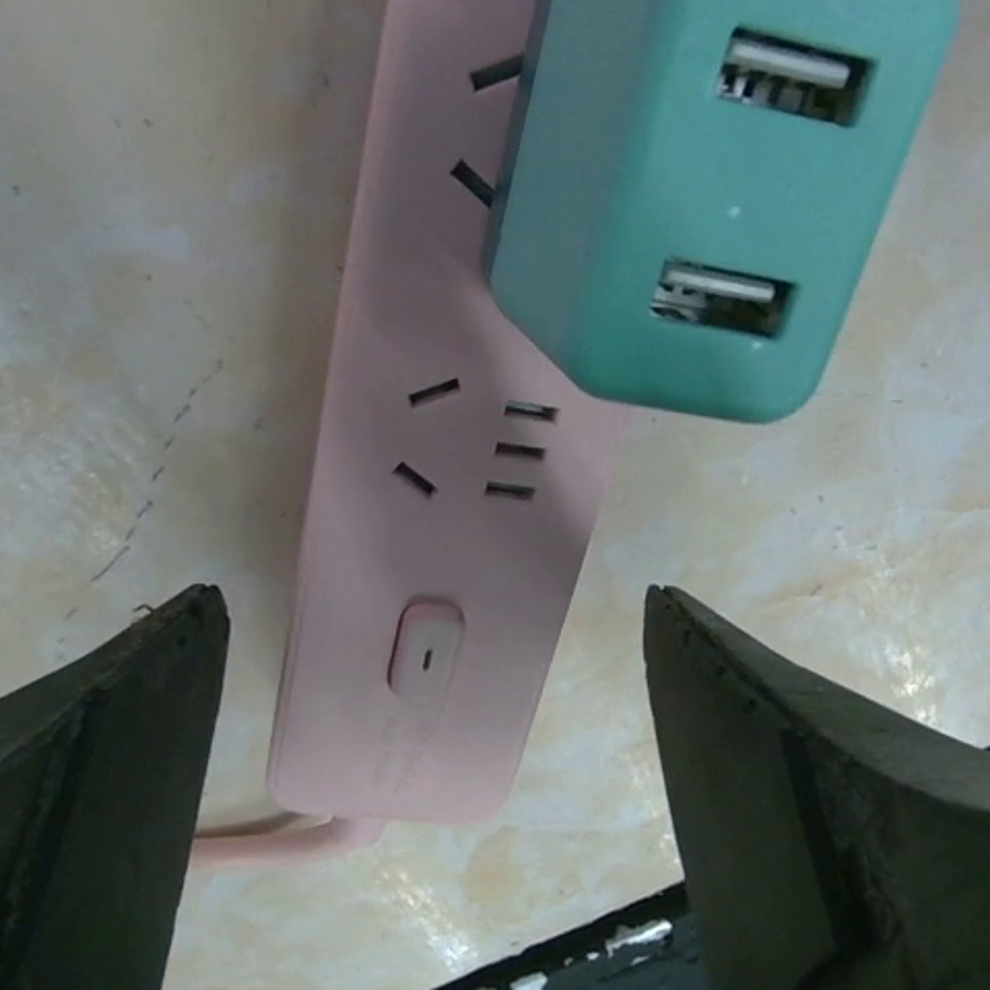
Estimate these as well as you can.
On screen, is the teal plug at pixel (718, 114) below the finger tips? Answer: No.
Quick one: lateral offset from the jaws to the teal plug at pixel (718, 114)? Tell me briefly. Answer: 2.3 cm to the right, approximately.
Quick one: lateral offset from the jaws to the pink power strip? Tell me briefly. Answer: 0.5 cm to the right, approximately.
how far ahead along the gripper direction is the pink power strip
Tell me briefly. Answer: 0.7 cm from the fingertips.
